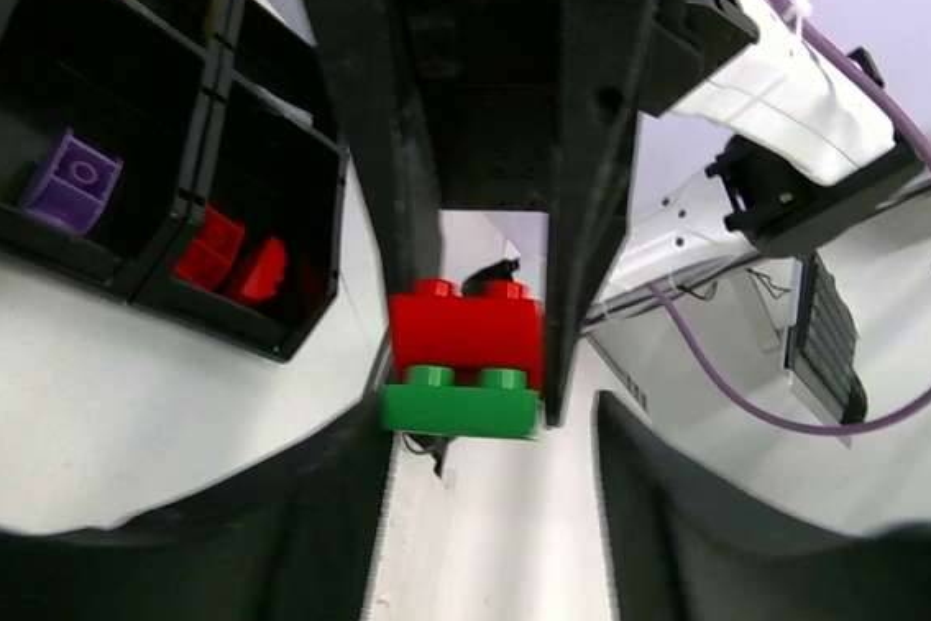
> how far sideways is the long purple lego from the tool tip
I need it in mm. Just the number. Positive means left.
255
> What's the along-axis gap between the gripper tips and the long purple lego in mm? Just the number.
208
